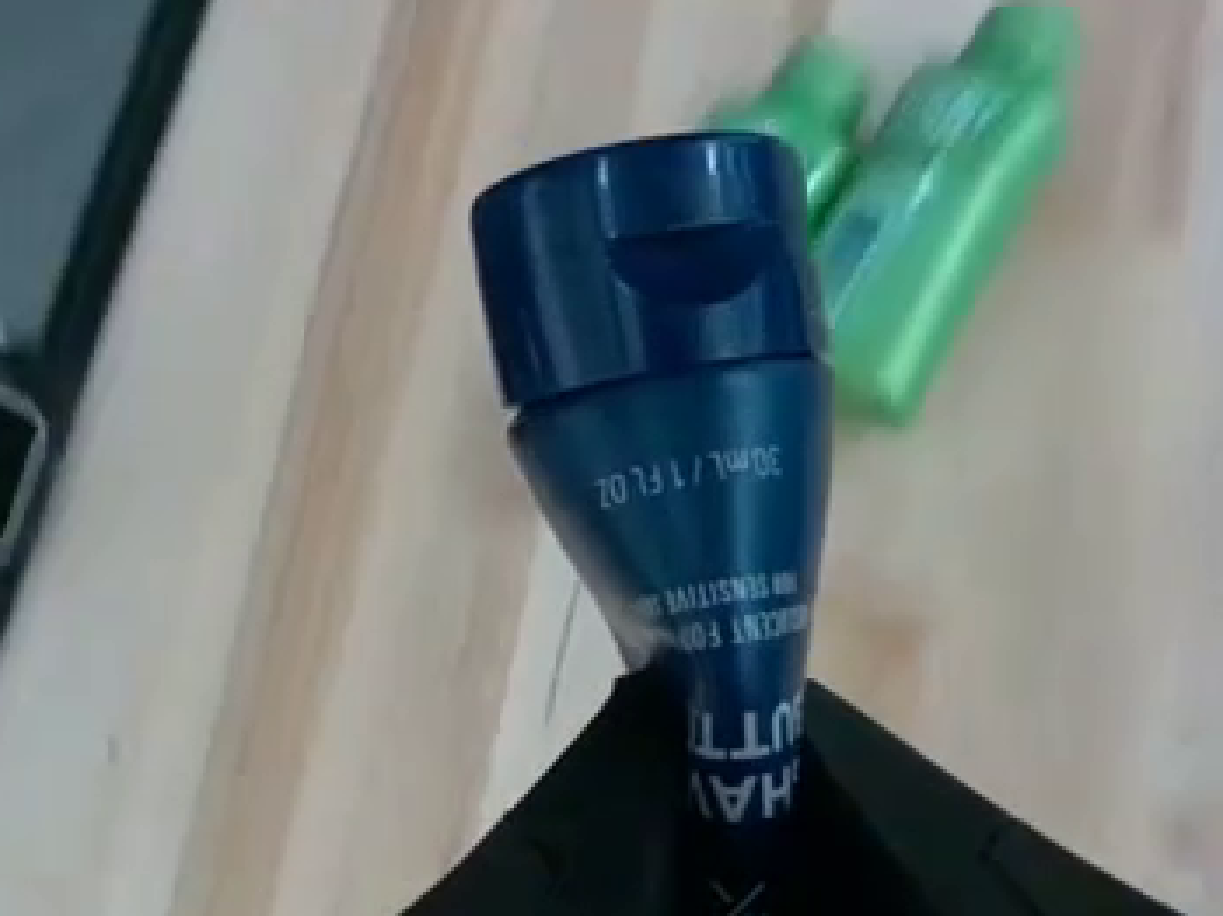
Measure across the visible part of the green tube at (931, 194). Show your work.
Physical span ~ 3.5 cm
Endpoints: (865, 157), (1008, 238)
Apparent span = sqrt((1008 - 865)**2 + (238 - 157)**2) = 164 px
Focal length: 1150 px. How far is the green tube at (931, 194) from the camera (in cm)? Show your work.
Depth = focal length * physical span / apparent span = 1150 * 3.5 / 164 = 24.5 cm
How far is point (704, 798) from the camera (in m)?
0.09
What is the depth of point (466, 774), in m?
0.26
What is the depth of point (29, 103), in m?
0.35
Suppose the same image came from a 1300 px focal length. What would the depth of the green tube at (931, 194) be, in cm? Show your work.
Depth = focal length * physical span / apparent span = 1300 * 3.5 / 164 = 27.7 cm
